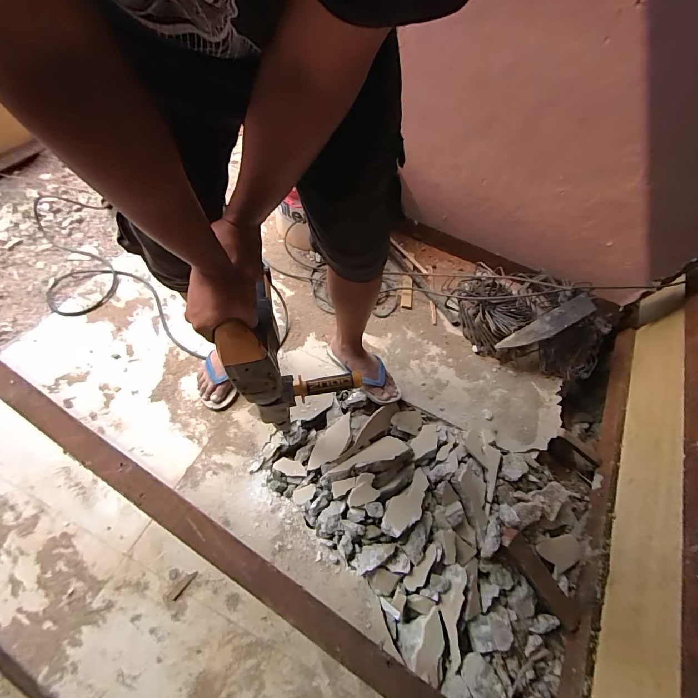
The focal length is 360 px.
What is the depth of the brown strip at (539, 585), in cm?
78.1
